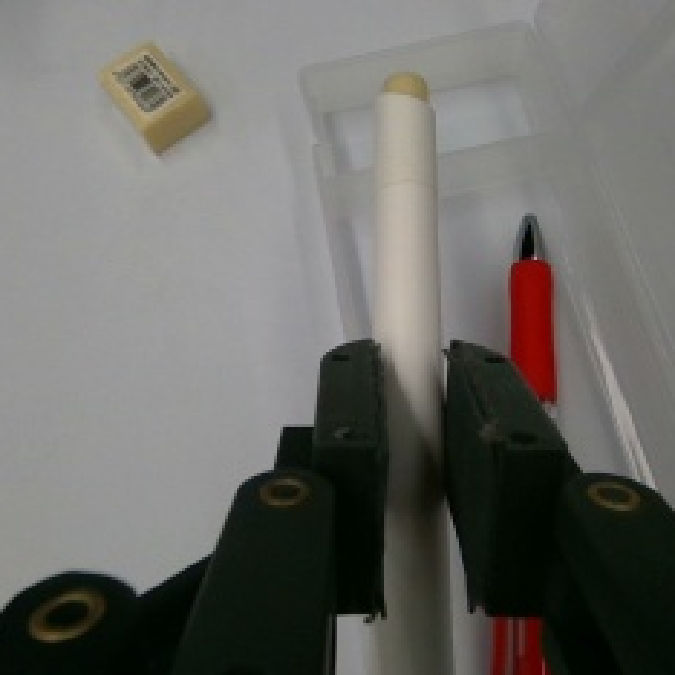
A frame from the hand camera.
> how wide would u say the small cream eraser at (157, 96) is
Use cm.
2.3
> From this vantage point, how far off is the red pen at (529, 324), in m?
0.158
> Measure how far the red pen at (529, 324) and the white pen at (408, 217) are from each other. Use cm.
7.3
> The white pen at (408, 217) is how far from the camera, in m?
0.097
